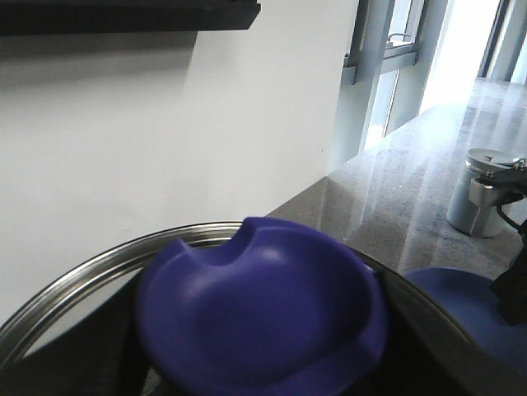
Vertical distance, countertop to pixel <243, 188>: 73mm
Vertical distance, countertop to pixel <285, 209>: 0mm
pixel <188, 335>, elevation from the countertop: 265mm
